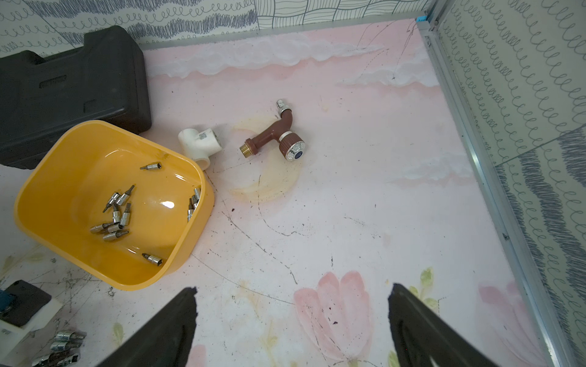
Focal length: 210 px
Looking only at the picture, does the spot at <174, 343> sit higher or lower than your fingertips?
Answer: Lower
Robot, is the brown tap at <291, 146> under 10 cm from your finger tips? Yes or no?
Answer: No
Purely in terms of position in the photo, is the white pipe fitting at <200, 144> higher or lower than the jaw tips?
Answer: Higher
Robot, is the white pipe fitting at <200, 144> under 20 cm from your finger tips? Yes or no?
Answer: No
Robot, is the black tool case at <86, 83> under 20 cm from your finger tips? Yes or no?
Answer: No
